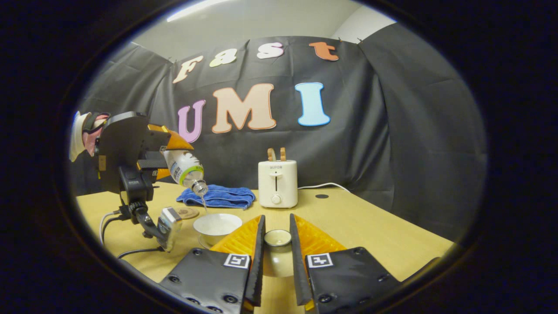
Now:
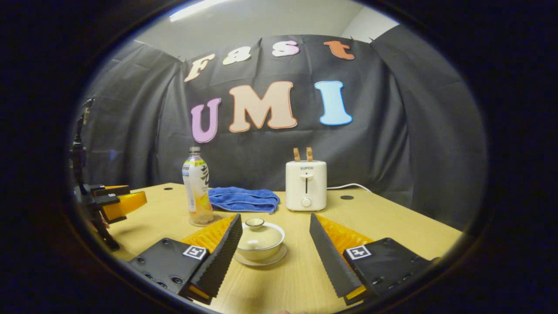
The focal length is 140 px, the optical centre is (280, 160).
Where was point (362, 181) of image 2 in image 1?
[340, 180]
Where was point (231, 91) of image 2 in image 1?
[214, 94]
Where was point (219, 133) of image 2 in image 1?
[203, 133]
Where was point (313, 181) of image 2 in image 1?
[283, 179]
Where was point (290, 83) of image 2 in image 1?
[271, 86]
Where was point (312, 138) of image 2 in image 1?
[290, 139]
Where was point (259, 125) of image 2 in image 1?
[239, 126]
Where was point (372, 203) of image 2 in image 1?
[346, 202]
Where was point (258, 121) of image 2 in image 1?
[239, 122]
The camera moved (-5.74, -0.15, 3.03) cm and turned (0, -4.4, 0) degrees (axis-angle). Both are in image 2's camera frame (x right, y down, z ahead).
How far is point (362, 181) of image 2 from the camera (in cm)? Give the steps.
In image 1: (340, 180)
Lens distortion: too large to triangulate
Estimated depth ~ 62.8 cm
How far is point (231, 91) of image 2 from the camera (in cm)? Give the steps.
In image 1: (214, 94)
Lens distortion: too large to triangulate
Estimated depth ~ 79.6 cm
